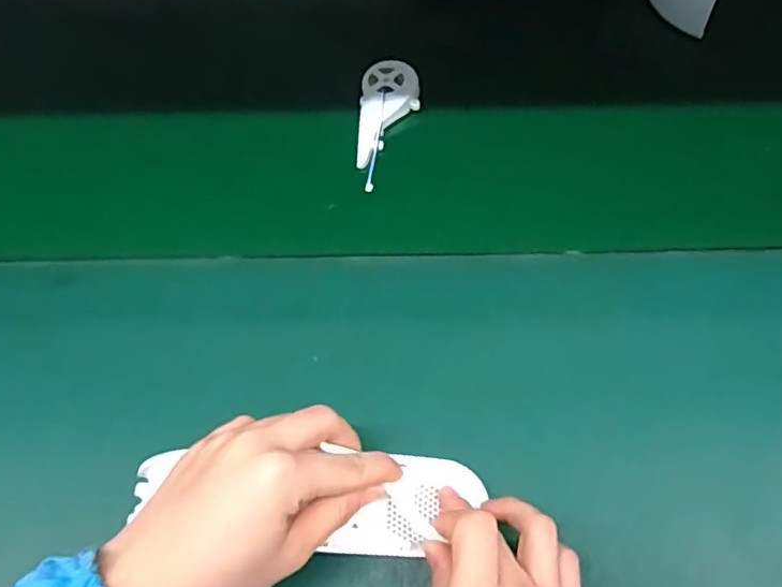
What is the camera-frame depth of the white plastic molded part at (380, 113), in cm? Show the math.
Edge pixels: (379, 61), (372, 191)
True size across the line of sight ≈ 10.1 cm
Size in pixels = √((379 - 372)² + (191 - 61)²) = 130 px
Focal length ≈ 620 px
Distance from the camera = focal length × true size / size in pixels = 620 × 10.1 / 130 = 48.2 cm
